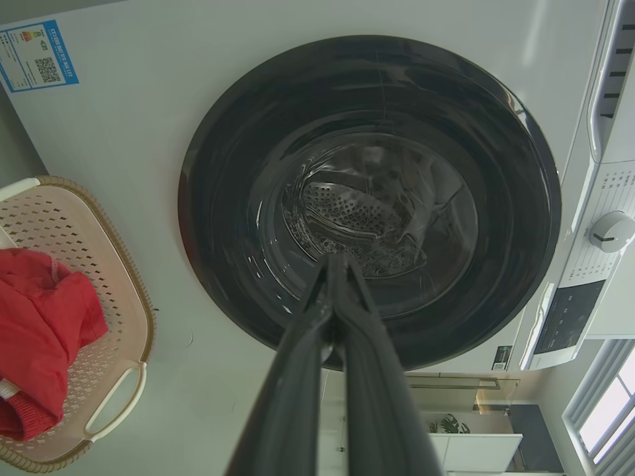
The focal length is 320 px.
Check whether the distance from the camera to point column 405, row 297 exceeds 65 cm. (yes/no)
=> No.
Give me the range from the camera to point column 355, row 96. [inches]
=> The depth is 13.6 in.
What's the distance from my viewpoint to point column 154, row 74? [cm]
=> Looks like 38.3 cm.
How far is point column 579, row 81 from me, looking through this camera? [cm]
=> It's roughly 33.3 cm from the lens.
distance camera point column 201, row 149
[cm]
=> I'd say 38.8 cm.
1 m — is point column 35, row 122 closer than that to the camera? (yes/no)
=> Yes.
